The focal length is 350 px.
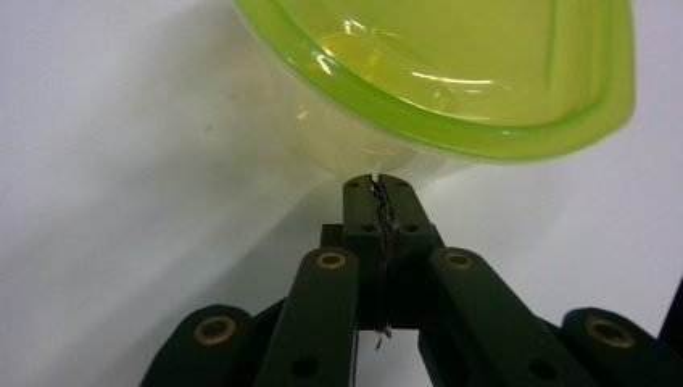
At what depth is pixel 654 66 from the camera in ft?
0.632

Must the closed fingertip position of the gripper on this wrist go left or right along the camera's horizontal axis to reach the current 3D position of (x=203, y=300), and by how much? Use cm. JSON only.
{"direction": "left", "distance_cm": 5.2}

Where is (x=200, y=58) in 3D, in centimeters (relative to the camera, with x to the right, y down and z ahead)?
(-5.4, -5.2, 13.4)

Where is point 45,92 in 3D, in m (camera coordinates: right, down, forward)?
(-0.100, -0.034, 0.117)

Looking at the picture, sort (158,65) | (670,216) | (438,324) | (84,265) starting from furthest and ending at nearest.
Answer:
(670,216)
(158,65)
(84,265)
(438,324)

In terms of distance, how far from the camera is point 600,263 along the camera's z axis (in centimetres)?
14.1

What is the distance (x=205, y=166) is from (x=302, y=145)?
34 mm

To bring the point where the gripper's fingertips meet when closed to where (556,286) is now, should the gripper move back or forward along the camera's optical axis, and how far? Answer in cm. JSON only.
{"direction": "forward", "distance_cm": 2.0}

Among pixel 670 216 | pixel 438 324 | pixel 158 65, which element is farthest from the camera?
pixel 670 216

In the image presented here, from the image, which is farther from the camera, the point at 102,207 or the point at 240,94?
the point at 240,94

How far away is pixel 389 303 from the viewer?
7.9cm

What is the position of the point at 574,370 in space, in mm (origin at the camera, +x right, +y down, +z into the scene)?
(31, 24, 47)

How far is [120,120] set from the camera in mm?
119

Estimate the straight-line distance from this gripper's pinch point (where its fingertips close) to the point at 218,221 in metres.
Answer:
0.050

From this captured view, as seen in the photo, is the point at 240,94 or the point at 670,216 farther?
the point at 670,216

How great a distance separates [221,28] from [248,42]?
0.49 inches

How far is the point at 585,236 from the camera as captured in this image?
0.144 m

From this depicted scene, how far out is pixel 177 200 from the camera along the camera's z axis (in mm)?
115

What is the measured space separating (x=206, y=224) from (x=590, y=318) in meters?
0.103

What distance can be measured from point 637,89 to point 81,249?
25.7 cm

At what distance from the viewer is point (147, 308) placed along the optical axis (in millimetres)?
103

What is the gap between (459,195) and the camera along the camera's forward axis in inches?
5.44

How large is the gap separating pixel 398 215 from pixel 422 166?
1.99 inches

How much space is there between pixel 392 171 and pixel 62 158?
0.354 feet

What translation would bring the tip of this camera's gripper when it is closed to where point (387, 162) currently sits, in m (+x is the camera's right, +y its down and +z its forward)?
(0.006, -0.019, 0.010)

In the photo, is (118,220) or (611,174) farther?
(611,174)

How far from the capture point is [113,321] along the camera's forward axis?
3.93 inches
